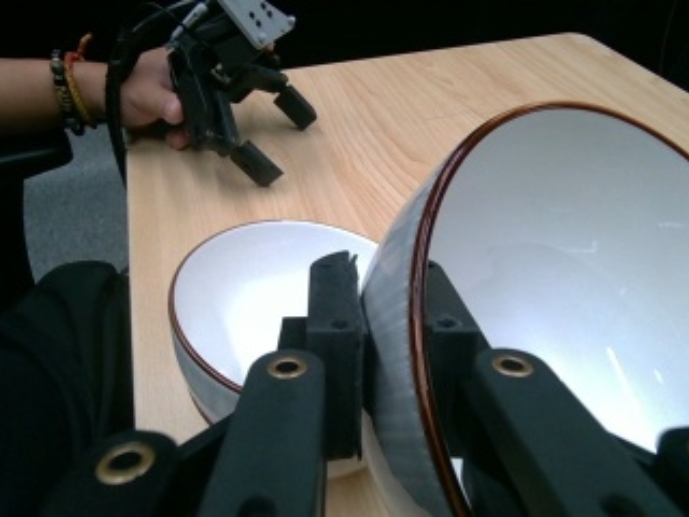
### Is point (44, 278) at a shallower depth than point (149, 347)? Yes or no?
No.

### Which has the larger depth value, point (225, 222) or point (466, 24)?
Point (466, 24).

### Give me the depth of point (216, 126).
35.4 centimetres.

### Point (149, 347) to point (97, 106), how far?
24.0 centimetres.

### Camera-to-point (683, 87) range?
147.4 centimetres.

